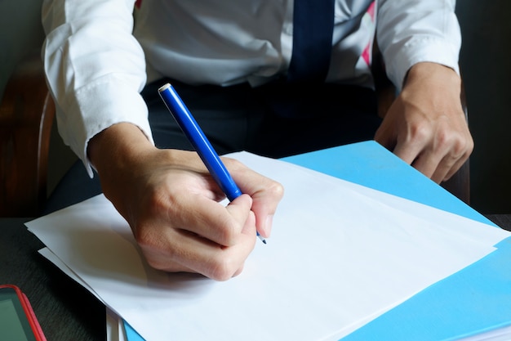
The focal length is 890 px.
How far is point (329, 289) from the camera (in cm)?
61.9
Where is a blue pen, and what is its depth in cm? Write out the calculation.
Pixel: (201, 143)
Opposite edges: (163, 86), (264, 243)
Size in the image = √((264 - 163)² + (243 - 86)²) = 187 px
Physical size ≈ 13.5 cm
Distance = focal length · physical size / size in the image = 890 · 13.5 / 187 = 64.3 cm
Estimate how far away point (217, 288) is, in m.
0.628
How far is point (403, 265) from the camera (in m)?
0.646
